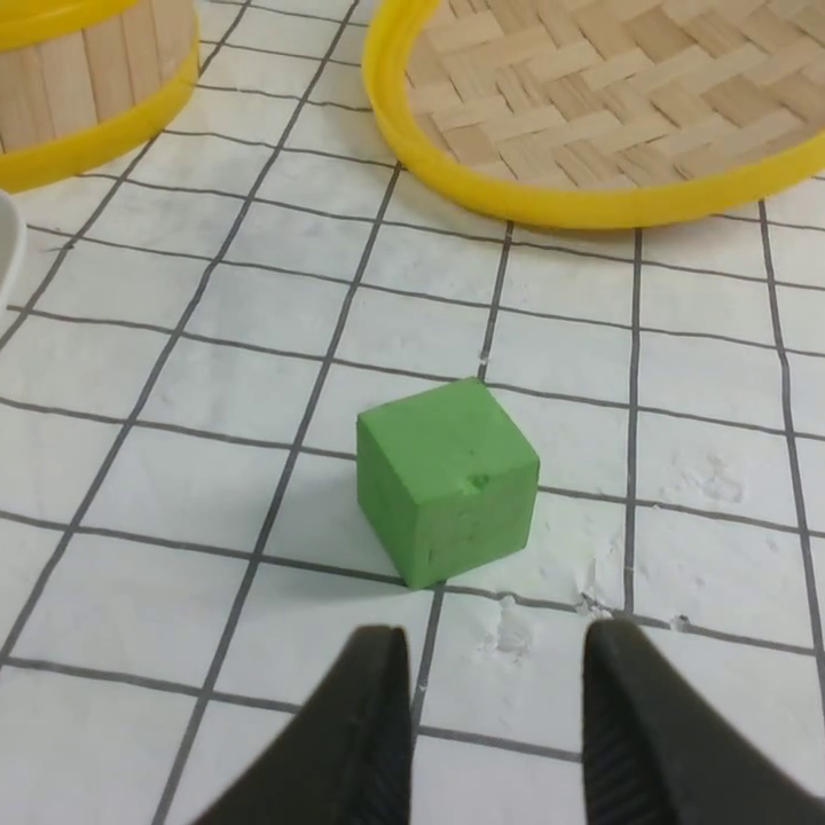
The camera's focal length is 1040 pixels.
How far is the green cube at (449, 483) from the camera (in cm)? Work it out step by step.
True size ≈ 4.7 cm
Edges: (414, 395), (482, 565)
Apparent size = √((482 − 414)² + (565 − 395)²) = 183 px
Depth = focal length × true size / apparent size = 1040 × 4.7 / 183 = 26.7 cm
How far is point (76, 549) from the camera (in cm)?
26.8
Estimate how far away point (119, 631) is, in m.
0.25
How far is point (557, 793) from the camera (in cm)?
23.0
